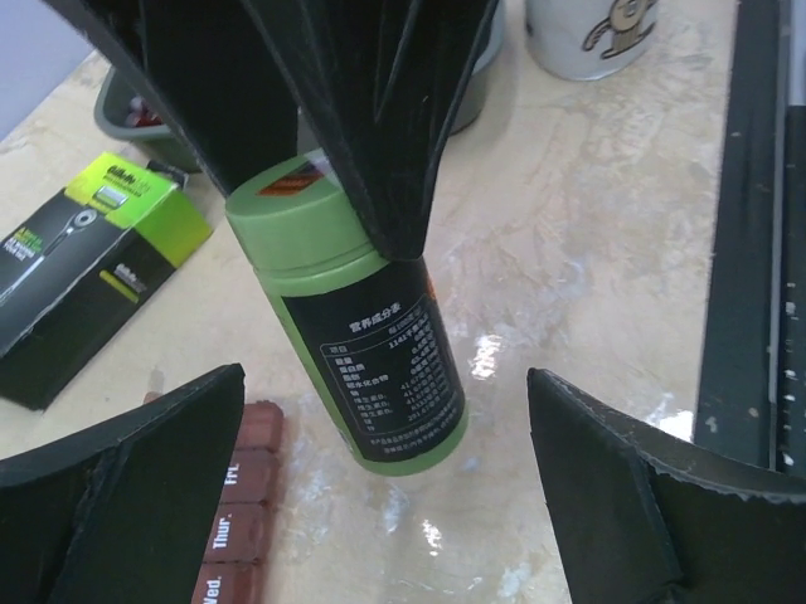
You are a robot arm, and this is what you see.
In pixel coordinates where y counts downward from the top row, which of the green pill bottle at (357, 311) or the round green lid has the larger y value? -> The green pill bottle.
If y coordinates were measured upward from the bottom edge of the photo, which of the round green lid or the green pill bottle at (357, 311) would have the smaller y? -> The green pill bottle.
